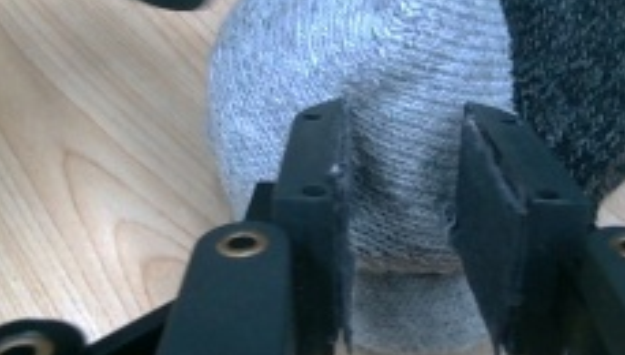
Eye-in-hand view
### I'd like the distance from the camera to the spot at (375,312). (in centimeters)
Roughly 12.8 centimeters

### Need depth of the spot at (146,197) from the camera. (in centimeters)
Roughly 17.3 centimeters

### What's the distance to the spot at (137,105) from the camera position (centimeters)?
Roughly 19.1 centimeters

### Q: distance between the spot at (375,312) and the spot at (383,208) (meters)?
Roughly 0.027 meters

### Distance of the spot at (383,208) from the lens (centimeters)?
Roughly 11.3 centimeters

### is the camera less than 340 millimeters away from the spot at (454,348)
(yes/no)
Yes

